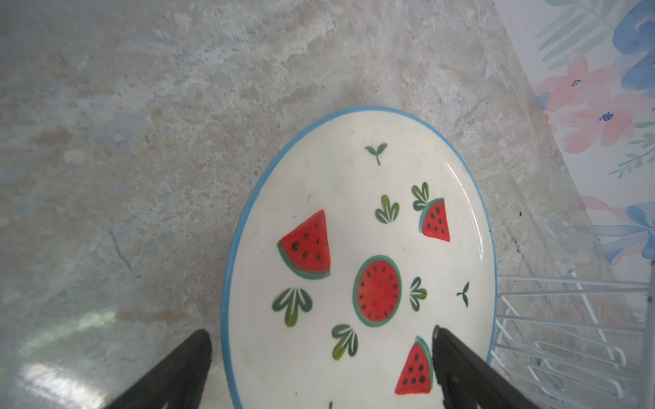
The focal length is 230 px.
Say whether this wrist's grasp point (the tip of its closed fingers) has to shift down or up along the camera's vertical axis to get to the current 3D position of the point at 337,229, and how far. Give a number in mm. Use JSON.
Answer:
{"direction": "up", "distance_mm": 40}

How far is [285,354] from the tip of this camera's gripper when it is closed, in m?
0.032

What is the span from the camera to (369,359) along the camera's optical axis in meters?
0.140

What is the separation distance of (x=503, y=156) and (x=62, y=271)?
0.406m

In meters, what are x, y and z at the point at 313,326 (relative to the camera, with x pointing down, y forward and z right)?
(0.059, 0.124, -0.005)

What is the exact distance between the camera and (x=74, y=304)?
99 millimetres

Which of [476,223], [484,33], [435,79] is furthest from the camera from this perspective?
[484,33]

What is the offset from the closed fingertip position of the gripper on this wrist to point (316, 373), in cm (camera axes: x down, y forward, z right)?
(3.1, 2.8, -0.2)

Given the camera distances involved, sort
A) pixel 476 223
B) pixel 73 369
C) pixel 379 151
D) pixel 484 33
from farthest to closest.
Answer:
1. pixel 484 33
2. pixel 476 223
3. pixel 379 151
4. pixel 73 369

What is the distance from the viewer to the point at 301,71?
163 mm

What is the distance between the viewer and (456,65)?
0.258 meters

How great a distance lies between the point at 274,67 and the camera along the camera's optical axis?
0.153 meters

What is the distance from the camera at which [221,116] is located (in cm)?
13.5

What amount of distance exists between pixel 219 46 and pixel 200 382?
16.1 centimetres

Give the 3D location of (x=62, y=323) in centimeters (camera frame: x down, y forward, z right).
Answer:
(4.5, 9.7, -11.1)

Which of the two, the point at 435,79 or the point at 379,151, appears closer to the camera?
the point at 379,151

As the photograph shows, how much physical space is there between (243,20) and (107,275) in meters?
0.155

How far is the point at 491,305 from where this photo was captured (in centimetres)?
18.5

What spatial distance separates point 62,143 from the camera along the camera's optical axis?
102 millimetres

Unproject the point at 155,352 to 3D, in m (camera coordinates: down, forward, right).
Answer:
(0.065, 0.111, -0.081)

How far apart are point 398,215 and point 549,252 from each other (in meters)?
0.336

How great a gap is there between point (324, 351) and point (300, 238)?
6.0 cm

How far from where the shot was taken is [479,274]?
188 millimetres

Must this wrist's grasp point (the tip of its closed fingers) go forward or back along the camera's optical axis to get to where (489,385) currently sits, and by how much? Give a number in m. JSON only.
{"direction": "back", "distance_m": 0.030}

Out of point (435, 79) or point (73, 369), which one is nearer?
point (73, 369)

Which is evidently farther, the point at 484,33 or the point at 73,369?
the point at 484,33

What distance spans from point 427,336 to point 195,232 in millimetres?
167
